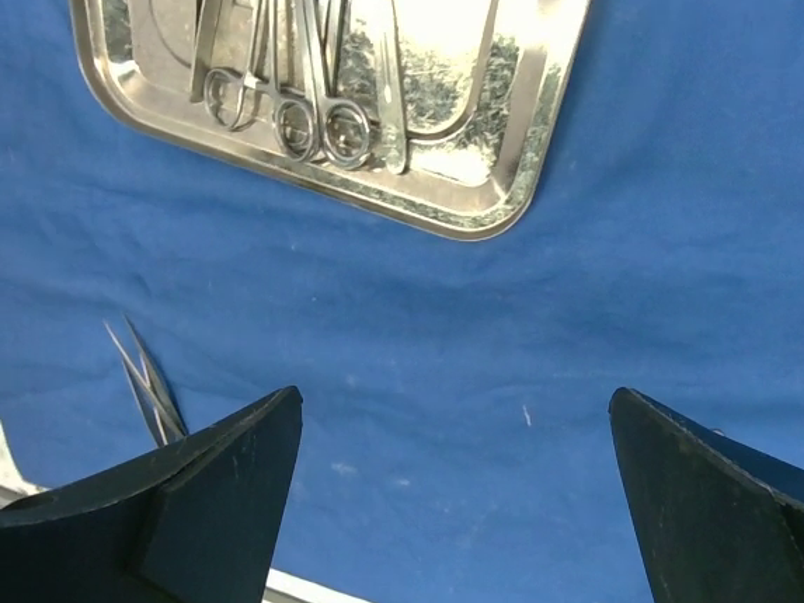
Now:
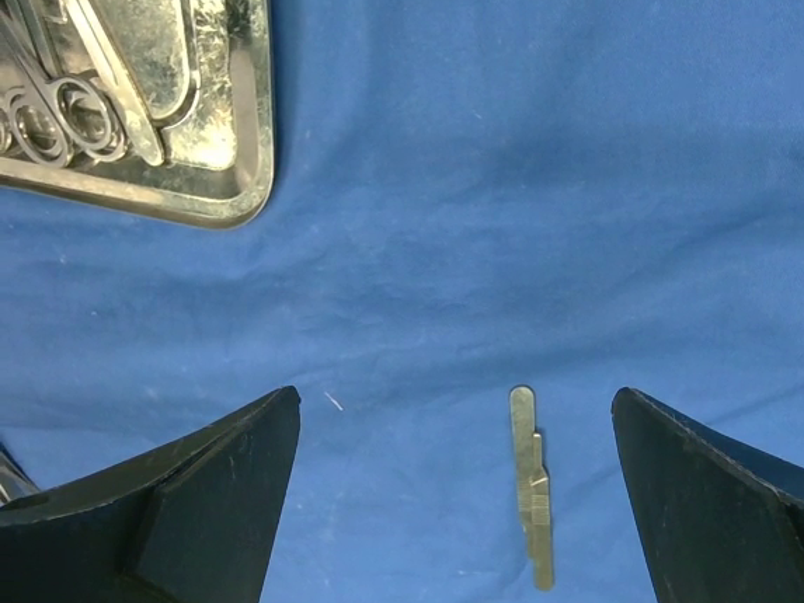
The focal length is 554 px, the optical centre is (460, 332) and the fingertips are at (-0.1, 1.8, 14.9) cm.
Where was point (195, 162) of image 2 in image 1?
[446, 175]
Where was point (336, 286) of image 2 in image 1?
[563, 308]
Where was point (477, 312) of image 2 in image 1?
[704, 352]
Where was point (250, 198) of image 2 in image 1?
[495, 215]
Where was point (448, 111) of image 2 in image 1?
[720, 162]
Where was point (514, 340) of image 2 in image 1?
[734, 385]
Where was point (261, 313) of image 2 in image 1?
[481, 322]
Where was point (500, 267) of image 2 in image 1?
[734, 313]
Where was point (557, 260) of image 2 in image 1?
[794, 314]
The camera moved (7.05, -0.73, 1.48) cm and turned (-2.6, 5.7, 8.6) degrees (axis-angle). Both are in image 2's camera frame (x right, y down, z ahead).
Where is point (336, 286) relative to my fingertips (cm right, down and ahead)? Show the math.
Same point in image 1: (563, 308)
Lens distortion: small
Without the rotation = (563, 308) rotated by (2.6, -5.7, -8.6) degrees = (501, 272)
Disparity in x = 501 - 336 = 165 px
Pixels from centre = 501 - 460 = 41 px
Depth = (focal length * move right - pixels from centre * move ahead) / disparity = (554 * 7.05 - 41 * 1.48) / 165 = (3905.7 - 60.68) / 165 = 3845.02 / 165 = 23.3 cm
Right of the camera = (x - centre x) * depth / focal length = (336 - 460) * 23.3 / 554 = -5.2 cm
Down from the camera = (y - centre y) * depth / focal length = (286 - 332) * 23.3 / 554 = -1.9 cm
From the fingertips = (right, down, depth) - fingertips = (-5.2, -1.9, 23.3) - (-0.1, 1.8, 14.9) = (-5.1, -3.7, 8.4) cm
Would closing now pinch that exact spot? no
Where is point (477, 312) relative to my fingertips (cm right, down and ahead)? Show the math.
Same point in image 1: (704, 352)
Lens distortion: small
Without the rotation = (704, 352) rotated by (2.6, -5.7, -8.6) degrees = (639, 295)
Disparity in x = 639 - 477 = 162 px
Pixels from centre = 639 - 460 = 179 px
Depth = (focal length * move right - pixels from centre * move ahead) / disparity = (554 * 7.05 - 179 * 1.48) / 162 = (3905.7 - 264.92) / 162 = 3640.78 / 162 = 22.5 cm
Right of the camera = (x - centre x) * depth / focal length = (477 - 460) * 22.5 / 554 = 0.7 cm
Down from the camera = (y - centre y) * depth / focal length = (312 - 332) * 22.5 / 554 = -0.8 cm
From the fingertips = (right, down, depth) - fingertips = (0.7, -0.8, 22.5) - (-0.1, 1.8, 14.9) = (0.8, -2.6, 7.6) cm
Would closing now pinch that exact spot? no
